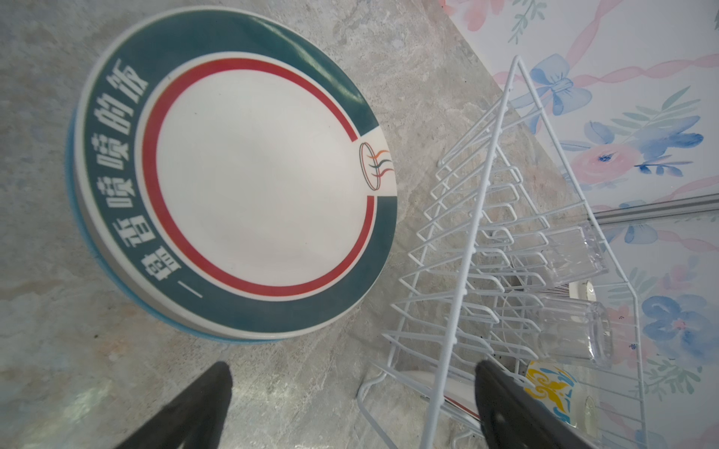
> The Chinese character at x=123, y=78 is on the left or the right of the end effector?
left
> In the wrist camera image, what side-to-side and up-down translation aligns the tool tip with the plate at x=233, y=183? Measure in m. Count right and up as positive.
-0.082, 0.037
> How far ahead of the fingertips is the plate at x=233, y=183, measured along the gripper's pointing direction? Measure in m.
0.110
